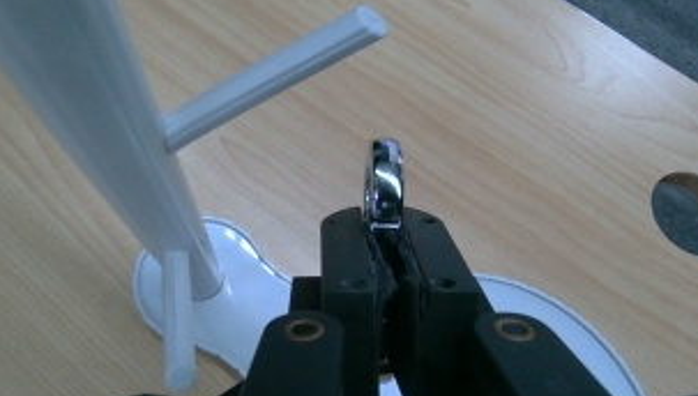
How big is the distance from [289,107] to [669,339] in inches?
8.99

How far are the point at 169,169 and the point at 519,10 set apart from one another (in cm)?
27.6

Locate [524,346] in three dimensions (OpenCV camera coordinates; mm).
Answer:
(24, 21, 69)

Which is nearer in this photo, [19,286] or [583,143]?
[19,286]

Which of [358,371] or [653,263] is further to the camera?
[653,263]

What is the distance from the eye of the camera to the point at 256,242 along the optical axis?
241mm

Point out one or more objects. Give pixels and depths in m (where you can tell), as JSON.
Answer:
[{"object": "shiny metal ring", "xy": [383, 189]}, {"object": "post", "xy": [65, 72], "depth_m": 0.073}]

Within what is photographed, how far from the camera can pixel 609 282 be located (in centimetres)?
25.8

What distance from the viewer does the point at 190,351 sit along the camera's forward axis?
0.119 metres

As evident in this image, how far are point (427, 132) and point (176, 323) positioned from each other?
7.43 inches

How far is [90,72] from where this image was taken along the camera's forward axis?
76 millimetres

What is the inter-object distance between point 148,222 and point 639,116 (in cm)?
28.8

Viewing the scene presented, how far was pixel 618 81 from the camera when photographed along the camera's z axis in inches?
12.19

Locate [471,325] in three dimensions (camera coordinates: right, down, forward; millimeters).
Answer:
(19, 20, 78)

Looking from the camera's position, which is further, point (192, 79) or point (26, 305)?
point (192, 79)

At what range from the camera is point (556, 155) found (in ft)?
0.930

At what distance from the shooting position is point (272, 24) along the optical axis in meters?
0.291

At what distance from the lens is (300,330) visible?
0.241 feet
